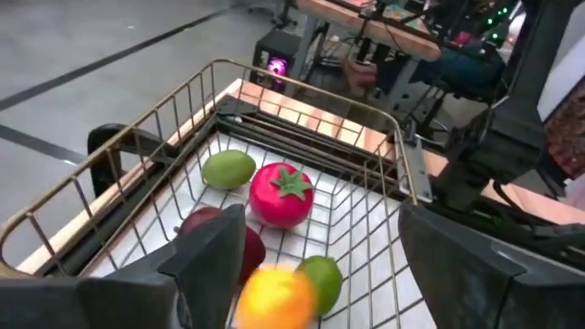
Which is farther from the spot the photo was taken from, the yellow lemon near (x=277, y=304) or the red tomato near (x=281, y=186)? The red tomato
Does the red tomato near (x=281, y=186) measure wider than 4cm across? Yes
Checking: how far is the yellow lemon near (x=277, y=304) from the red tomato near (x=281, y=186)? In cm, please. 12.1cm
